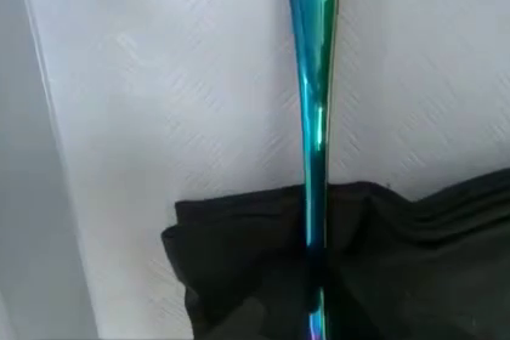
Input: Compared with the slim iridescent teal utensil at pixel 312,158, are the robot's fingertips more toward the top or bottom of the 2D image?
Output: bottom
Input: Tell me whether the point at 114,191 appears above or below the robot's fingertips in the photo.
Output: above
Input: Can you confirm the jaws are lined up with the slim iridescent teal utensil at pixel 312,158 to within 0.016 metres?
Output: no
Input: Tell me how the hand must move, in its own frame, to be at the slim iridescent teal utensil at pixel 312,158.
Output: left 0.003 metres, up 0.029 metres and forward 0.008 metres
